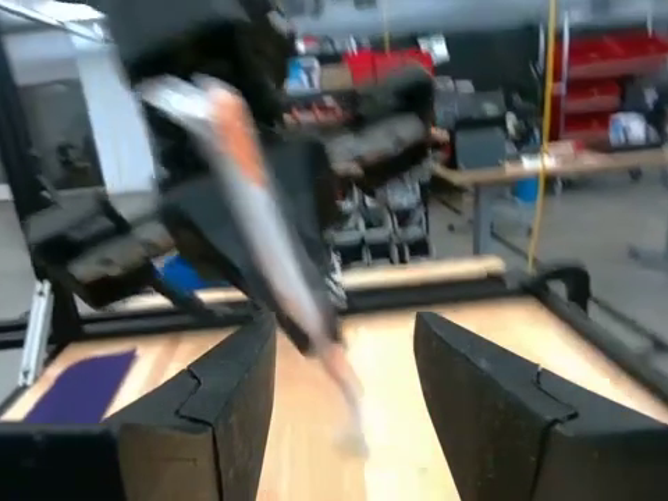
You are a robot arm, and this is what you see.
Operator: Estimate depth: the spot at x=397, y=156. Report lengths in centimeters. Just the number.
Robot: 22.7
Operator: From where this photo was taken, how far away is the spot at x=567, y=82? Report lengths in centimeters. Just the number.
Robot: 451.9
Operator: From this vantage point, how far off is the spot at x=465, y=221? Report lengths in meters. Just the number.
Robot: 3.927
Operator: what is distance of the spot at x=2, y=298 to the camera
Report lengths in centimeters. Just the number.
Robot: 301.5
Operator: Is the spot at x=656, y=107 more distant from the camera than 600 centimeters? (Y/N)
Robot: N
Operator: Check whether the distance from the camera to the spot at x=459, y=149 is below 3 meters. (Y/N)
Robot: Y
